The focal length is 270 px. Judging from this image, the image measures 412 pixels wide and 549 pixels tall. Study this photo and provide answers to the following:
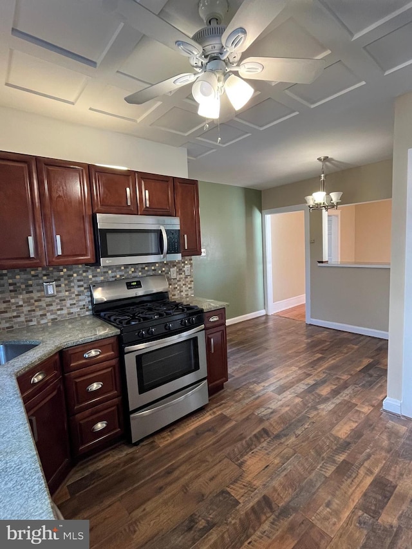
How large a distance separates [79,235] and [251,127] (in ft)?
6.02

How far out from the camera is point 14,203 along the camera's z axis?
1900 millimetres

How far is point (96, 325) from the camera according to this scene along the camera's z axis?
2.17m

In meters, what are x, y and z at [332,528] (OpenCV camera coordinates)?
(0.67, 1.35, 1.44)

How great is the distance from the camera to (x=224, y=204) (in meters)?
4.94

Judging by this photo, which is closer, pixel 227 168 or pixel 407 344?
pixel 407 344

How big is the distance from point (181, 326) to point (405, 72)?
95.5 inches

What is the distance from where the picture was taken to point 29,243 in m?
1.96

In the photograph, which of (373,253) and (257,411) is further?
(373,253)

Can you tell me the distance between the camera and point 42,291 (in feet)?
7.37

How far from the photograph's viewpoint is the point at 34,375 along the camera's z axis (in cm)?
153

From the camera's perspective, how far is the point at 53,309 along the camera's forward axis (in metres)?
2.29

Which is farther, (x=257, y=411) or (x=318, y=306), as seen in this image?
(x=318, y=306)

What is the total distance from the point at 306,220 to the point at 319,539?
4.27m

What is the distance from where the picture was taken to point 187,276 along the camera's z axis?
3236 millimetres

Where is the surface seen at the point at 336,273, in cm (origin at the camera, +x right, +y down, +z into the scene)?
(217, -1, 452)

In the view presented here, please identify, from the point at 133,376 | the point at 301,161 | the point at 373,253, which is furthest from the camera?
the point at 373,253

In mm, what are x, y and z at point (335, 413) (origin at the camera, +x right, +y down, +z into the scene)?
(1136, 1224, 2391)

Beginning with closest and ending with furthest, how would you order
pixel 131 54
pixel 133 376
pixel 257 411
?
pixel 131 54, pixel 133 376, pixel 257 411

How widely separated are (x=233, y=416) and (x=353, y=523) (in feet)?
3.62

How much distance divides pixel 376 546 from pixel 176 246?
2.41m

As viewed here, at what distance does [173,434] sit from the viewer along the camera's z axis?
224 cm

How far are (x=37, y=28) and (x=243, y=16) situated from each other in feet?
3.63
